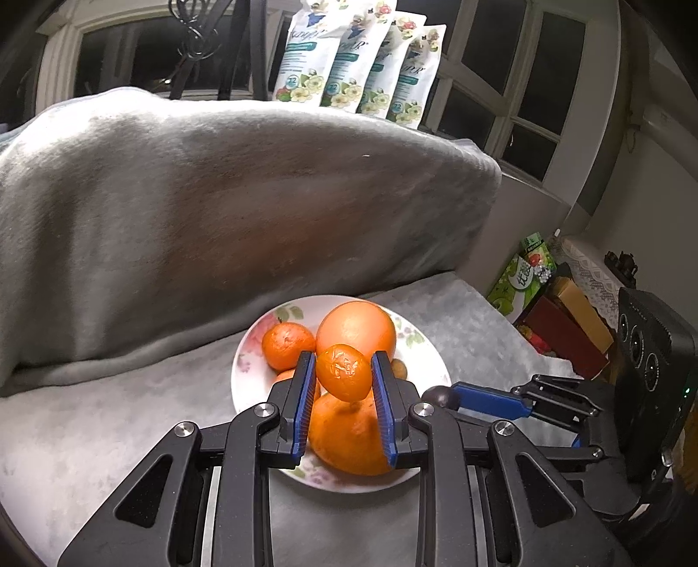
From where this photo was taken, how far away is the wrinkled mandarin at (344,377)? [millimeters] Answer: 111 millimeters.
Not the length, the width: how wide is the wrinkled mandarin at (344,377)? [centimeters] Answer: 2.8 centimeters.
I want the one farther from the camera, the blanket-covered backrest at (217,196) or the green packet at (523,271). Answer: The green packet.
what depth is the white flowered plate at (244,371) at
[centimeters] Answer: 18.1 centimeters.
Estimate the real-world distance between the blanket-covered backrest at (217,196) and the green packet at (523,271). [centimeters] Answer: 71.9 centimeters.
